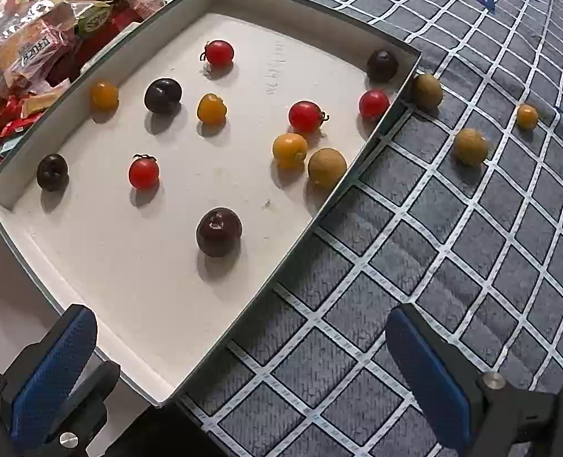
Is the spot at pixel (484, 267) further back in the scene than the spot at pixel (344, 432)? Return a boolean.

True

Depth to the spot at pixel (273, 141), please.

I'd say 0.230 m.

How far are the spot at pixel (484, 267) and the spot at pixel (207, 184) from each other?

About 0.193 m, straight-line.

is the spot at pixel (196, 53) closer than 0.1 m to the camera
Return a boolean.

False

